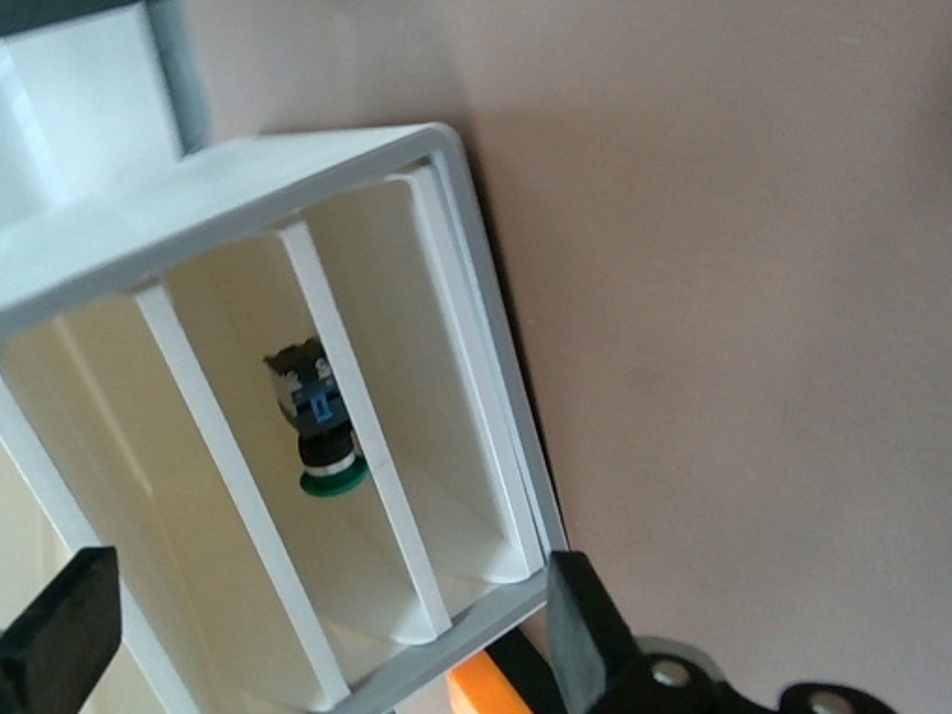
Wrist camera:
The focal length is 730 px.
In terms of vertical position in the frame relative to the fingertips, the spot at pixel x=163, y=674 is further down.
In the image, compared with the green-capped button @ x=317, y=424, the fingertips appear lower.
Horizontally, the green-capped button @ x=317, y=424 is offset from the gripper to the left.
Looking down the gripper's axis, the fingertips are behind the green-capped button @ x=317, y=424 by 20.7 cm.
